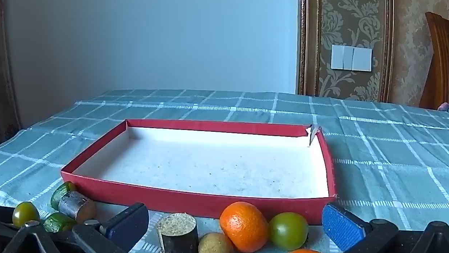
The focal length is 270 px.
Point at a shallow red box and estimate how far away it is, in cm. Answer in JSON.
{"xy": [195, 200], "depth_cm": 25.5}
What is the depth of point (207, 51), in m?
0.934
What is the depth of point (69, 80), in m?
0.934
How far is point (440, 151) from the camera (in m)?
0.398
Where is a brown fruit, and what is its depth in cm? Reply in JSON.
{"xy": [216, 249], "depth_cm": 20.2}
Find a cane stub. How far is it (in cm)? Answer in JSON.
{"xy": [179, 239], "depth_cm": 19.9}
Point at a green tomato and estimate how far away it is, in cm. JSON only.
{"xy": [288, 231], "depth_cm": 21.5}
